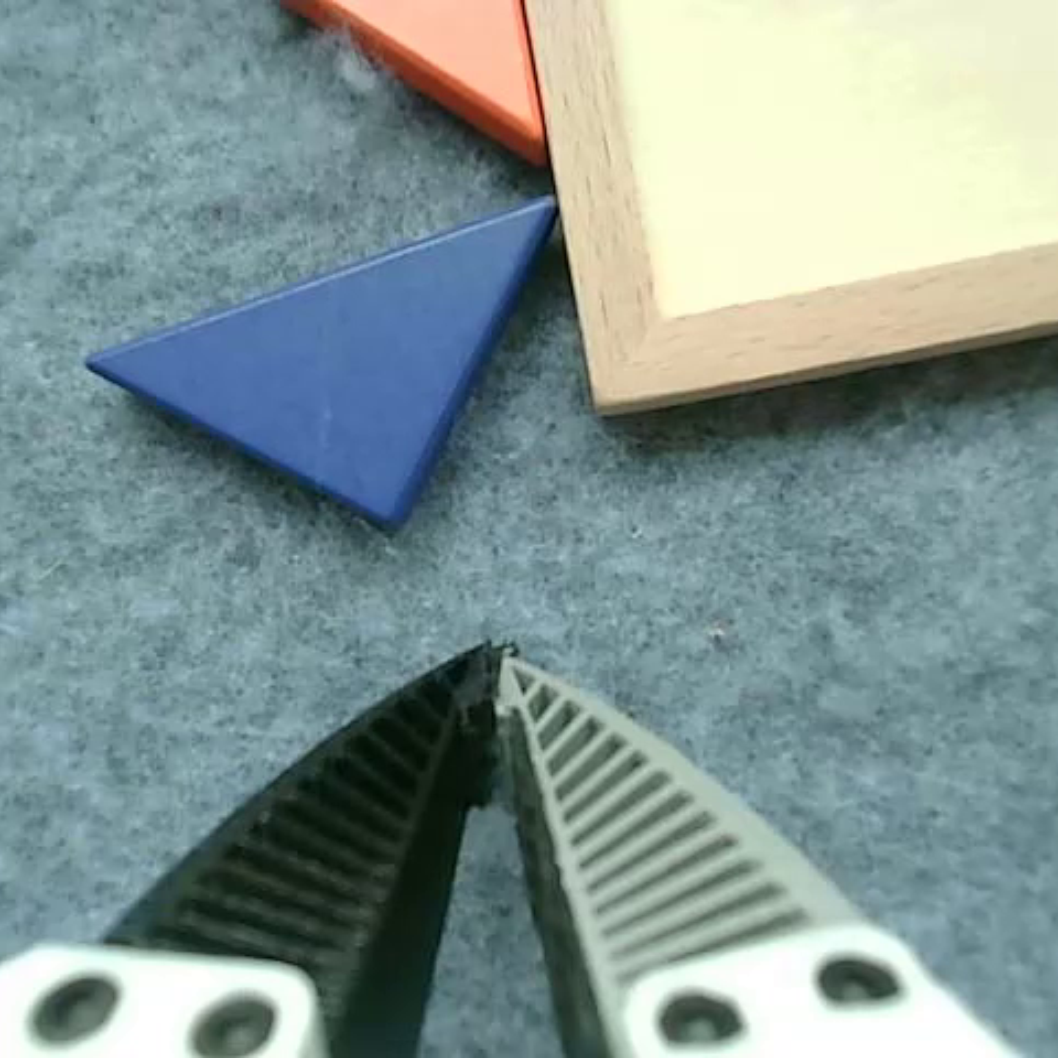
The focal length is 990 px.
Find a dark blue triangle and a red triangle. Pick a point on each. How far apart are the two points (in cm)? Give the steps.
Dark blue triangle: pixel (338, 375), depth ≈ 12.8 cm
Red triangle: pixel (461, 49), depth ≈ 12.9 cm
Difference in the image plane ≈ 4.5 cm
Depth difference = 12.9 - 12.8 = 0.1 cm
Total distance = √(difference in the image plane² + depth difference²) = √(4.5² + 0.1²) = 4.5 cm
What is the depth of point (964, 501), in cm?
12.9
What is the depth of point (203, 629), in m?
0.138
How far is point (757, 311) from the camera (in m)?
0.124
